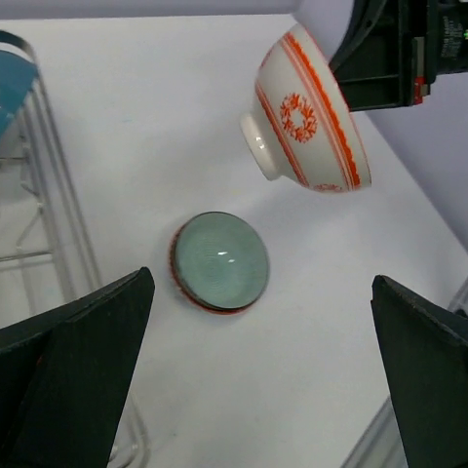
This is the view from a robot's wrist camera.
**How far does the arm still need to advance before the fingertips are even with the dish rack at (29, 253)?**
14.7 cm more.

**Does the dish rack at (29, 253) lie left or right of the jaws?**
Left for the dish rack at (29, 253).

